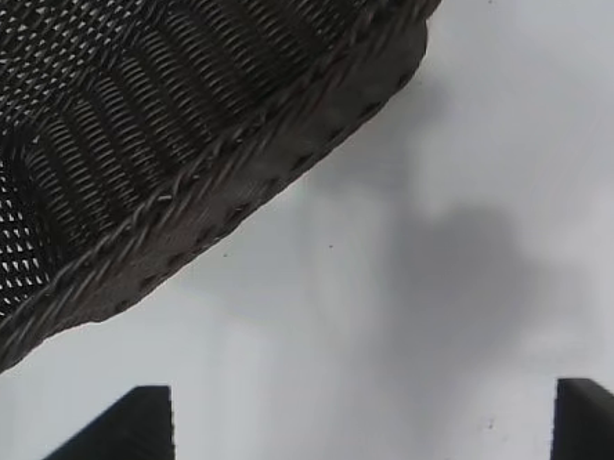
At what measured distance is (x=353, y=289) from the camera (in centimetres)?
31.8

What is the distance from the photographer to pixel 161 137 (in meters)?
0.367

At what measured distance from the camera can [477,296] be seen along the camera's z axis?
295 millimetres

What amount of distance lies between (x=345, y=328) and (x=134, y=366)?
11.0 centimetres

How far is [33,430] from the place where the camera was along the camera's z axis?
0.365 m

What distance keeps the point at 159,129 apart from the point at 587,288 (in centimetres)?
22.1

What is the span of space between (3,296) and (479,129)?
24.3 cm

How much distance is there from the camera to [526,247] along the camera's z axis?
292 mm

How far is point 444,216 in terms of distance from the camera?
31.1 cm

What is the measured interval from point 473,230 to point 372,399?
3.36 inches

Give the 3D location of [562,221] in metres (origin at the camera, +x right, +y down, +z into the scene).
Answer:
(0.106, -0.003, 0.290)

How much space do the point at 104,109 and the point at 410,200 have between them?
6.86 inches

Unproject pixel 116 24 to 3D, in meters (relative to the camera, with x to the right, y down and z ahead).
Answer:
(-0.099, -0.108, 0.384)

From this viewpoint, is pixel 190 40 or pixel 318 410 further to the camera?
pixel 190 40

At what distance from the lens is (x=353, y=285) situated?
0.318m

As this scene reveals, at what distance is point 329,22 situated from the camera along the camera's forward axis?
34.8 centimetres

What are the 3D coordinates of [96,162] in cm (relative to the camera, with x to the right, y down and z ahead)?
(-10.9, -3.5, 37.9)

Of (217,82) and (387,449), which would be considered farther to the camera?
(217,82)

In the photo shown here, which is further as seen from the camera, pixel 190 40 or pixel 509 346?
pixel 190 40

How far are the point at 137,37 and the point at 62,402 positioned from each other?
0.636 feet

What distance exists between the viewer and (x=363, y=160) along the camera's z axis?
334 mm
